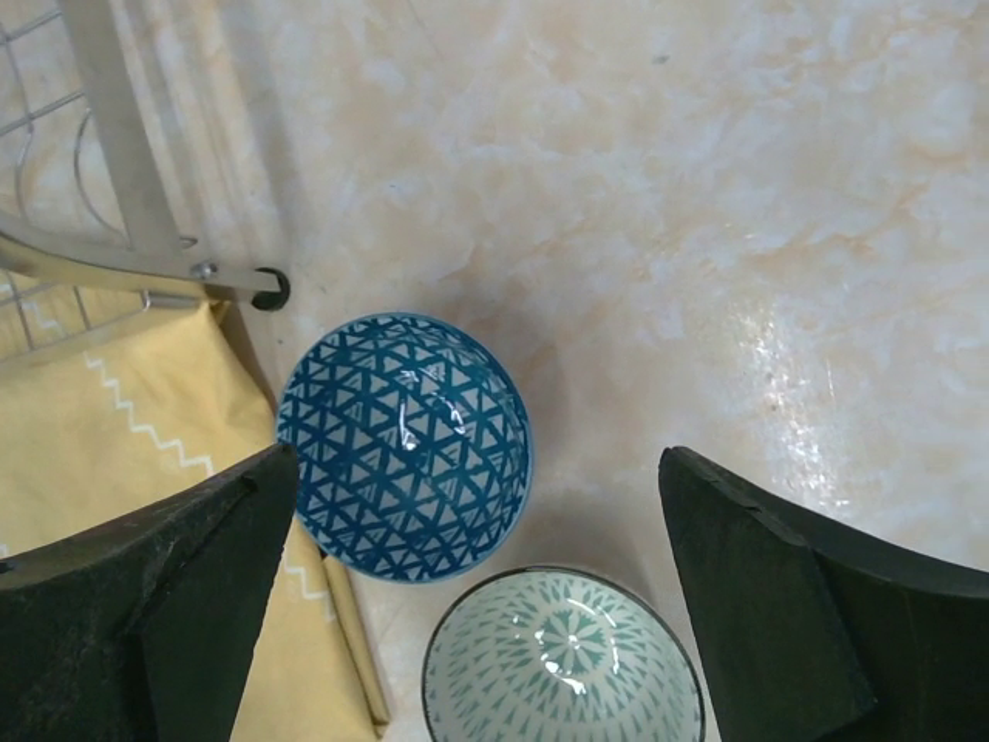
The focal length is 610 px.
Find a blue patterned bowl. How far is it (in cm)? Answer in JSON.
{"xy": [404, 418], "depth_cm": 30.3}
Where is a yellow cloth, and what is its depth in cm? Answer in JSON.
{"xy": [118, 425], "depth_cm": 33.2}
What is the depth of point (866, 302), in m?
0.26
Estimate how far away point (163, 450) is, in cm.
32.9
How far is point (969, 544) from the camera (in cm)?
25.8
